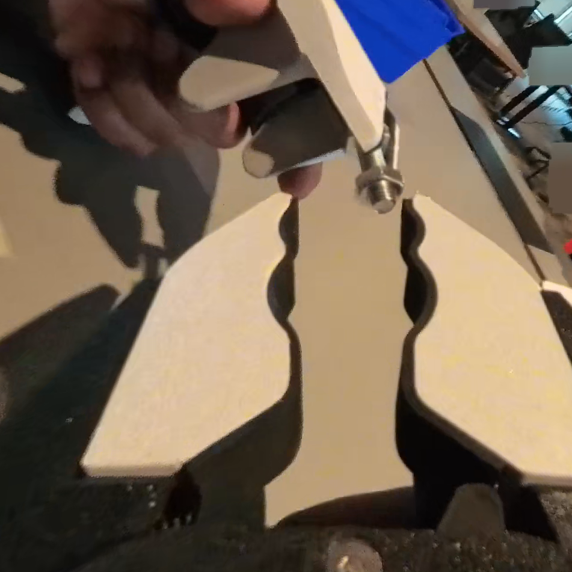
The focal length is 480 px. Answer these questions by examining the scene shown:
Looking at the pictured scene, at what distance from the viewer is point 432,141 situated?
55.4 cm

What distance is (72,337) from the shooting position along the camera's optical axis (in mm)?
189

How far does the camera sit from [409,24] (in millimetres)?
465

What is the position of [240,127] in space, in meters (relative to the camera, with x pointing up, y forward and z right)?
(0.069, 0.203, -0.018)

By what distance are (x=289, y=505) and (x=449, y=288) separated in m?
0.152

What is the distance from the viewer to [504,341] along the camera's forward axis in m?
0.077

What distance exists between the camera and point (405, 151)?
477mm

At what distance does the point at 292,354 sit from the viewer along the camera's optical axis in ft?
0.261

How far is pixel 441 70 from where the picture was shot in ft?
2.525

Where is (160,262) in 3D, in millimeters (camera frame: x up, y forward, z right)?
(13, 228, -54)

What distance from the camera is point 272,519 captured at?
20.3 centimetres

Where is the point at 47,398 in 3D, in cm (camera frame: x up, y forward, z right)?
(-1.5, 7.7, -3.3)

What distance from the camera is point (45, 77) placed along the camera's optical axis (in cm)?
23.9
